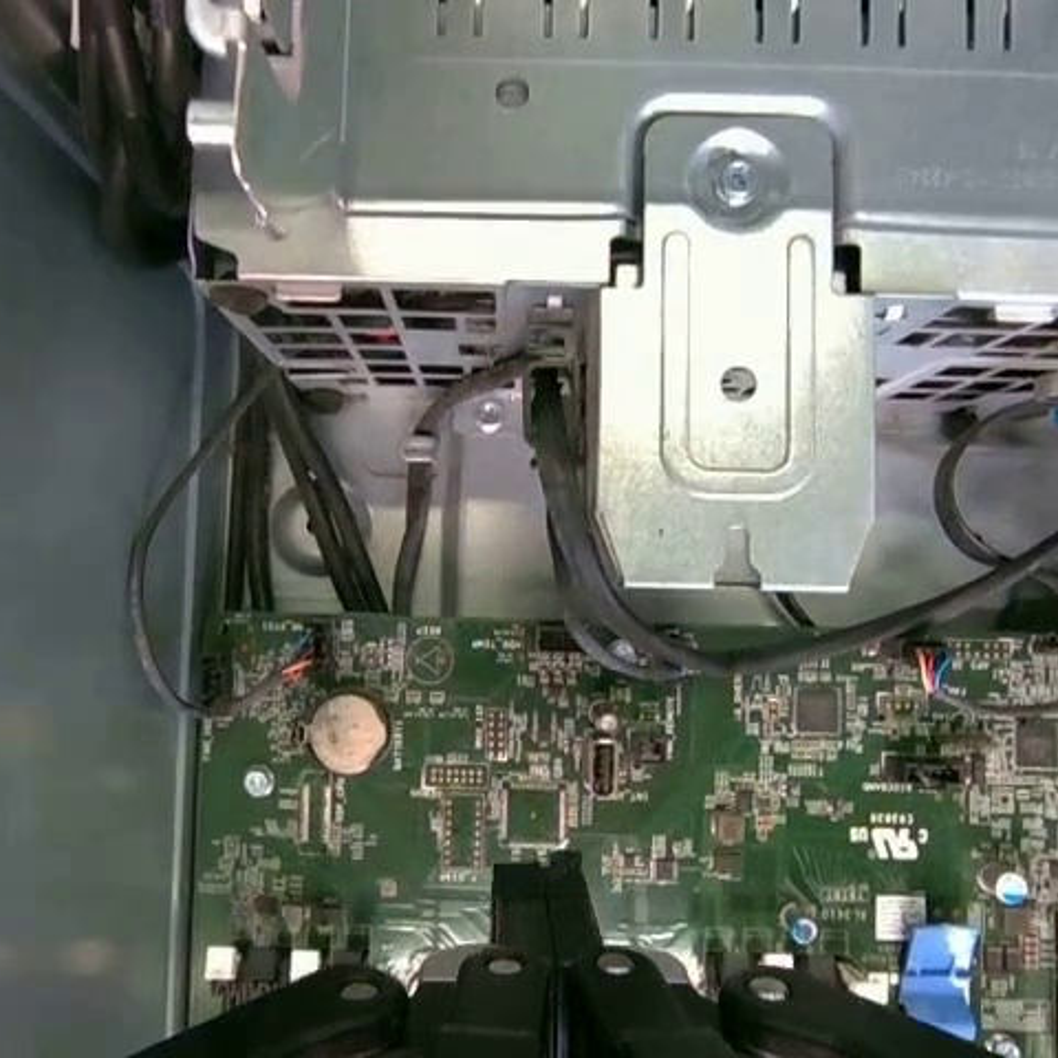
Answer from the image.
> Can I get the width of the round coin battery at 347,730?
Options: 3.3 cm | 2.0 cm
2.0 cm
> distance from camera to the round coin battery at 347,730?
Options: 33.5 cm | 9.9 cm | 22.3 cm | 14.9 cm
22.3 cm
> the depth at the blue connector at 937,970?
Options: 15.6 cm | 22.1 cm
22.1 cm
